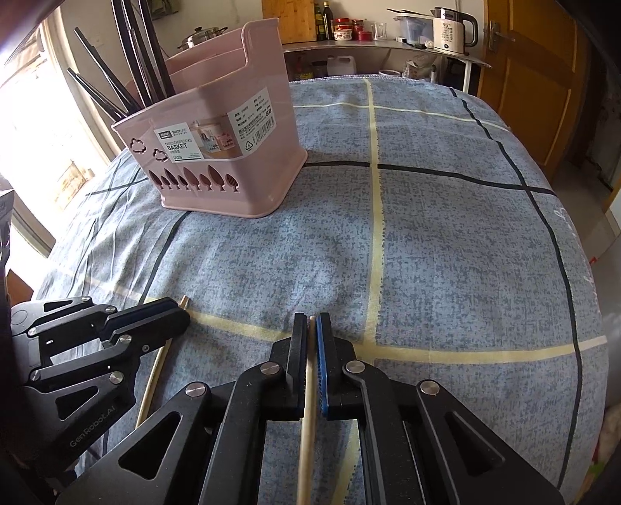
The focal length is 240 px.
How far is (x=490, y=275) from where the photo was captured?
0.120 m

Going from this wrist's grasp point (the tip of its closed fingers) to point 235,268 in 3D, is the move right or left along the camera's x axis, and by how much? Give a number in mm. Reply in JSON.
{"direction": "left", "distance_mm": 50}

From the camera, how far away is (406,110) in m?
0.257

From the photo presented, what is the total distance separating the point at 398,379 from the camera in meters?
0.103

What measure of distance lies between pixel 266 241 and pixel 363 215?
0.070 meters

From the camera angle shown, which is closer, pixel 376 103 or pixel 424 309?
pixel 424 309

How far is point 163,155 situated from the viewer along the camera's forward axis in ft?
0.498

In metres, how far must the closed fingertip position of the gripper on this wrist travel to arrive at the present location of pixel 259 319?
0.030

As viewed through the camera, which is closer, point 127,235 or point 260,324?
point 260,324

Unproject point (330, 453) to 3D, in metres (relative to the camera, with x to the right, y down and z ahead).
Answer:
(0.010, 0.093, 0.088)

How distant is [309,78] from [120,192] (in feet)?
4.218

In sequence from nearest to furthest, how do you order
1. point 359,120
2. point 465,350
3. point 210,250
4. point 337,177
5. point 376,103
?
point 465,350 → point 210,250 → point 337,177 → point 359,120 → point 376,103

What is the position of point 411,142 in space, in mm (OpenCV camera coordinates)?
(105, -121, 207)

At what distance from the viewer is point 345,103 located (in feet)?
0.928

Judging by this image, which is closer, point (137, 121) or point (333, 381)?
point (333, 381)

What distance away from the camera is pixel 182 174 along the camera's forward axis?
6.62 inches

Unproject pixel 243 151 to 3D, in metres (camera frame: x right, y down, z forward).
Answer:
(-0.042, -0.070, 0.137)

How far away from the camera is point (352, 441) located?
9.0 centimetres

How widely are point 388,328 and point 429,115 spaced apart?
28.9 cm

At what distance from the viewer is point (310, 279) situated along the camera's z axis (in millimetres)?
143

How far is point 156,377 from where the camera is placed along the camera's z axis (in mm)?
119

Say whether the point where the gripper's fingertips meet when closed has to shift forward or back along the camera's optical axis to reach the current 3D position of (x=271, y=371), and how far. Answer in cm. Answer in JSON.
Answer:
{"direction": "back", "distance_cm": 5.3}

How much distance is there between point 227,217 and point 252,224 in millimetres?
27

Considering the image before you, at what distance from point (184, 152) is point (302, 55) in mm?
1346

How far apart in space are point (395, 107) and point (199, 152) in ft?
0.882

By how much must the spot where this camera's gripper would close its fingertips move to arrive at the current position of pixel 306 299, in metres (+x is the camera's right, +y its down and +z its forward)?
(-0.002, -0.015, 0.006)

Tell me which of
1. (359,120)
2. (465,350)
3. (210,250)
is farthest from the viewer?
(359,120)
